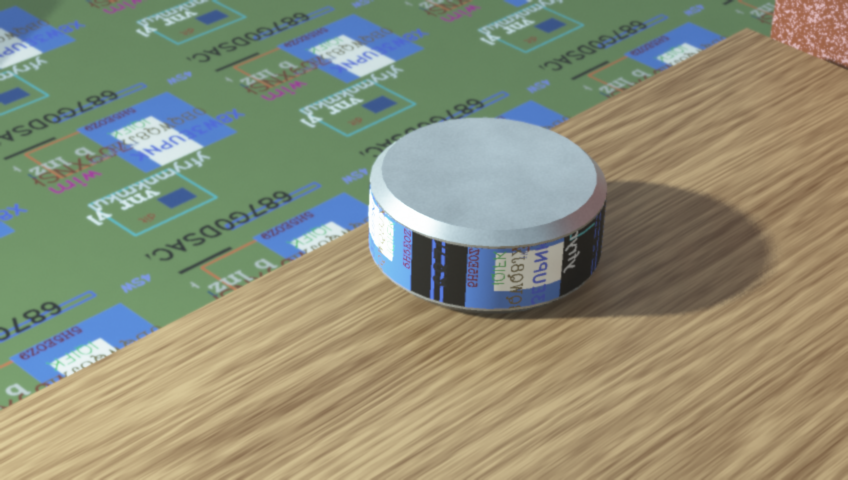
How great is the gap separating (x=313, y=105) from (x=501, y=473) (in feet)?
5.469

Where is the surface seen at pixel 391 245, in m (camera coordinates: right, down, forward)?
(-0.011, 0.002, 0.656)

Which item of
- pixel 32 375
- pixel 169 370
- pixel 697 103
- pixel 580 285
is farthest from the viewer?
pixel 32 375

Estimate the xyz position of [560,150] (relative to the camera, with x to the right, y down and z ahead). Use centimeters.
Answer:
(5.0, -3.3, 68.3)

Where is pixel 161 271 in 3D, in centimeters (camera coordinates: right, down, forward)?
(-27.0, 3.2, 192.9)

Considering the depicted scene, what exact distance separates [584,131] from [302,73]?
5.092ft

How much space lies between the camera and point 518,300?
2.132ft

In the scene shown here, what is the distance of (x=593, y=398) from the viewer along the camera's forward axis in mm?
618

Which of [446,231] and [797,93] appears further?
[797,93]

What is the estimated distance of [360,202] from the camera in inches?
80.77

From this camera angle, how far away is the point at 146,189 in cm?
206.0

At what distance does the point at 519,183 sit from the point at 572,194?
19mm

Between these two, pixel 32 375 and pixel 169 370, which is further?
pixel 32 375

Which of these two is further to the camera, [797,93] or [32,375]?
[32,375]

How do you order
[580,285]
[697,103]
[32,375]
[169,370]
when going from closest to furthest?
1. [169,370]
2. [580,285]
3. [697,103]
4. [32,375]

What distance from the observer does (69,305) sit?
6.150 ft

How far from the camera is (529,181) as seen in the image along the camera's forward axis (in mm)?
664

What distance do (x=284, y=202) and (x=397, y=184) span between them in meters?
1.395

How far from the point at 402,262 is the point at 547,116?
5.196 feet

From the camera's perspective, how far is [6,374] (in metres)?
1.778

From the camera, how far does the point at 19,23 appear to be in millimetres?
2381

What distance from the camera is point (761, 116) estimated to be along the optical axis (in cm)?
78.0

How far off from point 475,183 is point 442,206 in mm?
20
